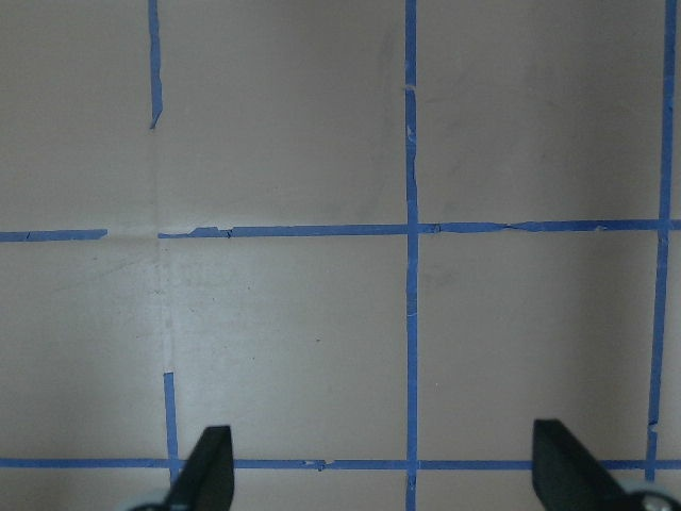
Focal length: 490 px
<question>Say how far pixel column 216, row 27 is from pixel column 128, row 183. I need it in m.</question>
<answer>0.173 meters</answer>
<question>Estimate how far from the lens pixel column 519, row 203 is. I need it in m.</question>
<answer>0.474 meters</answer>
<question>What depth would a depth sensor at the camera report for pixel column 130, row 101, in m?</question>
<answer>0.478 meters</answer>
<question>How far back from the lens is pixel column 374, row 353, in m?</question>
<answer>0.495 meters</answer>
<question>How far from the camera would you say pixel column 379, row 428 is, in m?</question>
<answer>0.502 meters</answer>
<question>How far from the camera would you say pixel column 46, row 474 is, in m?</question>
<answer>0.519 meters</answer>
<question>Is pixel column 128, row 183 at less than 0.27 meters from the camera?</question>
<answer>no</answer>
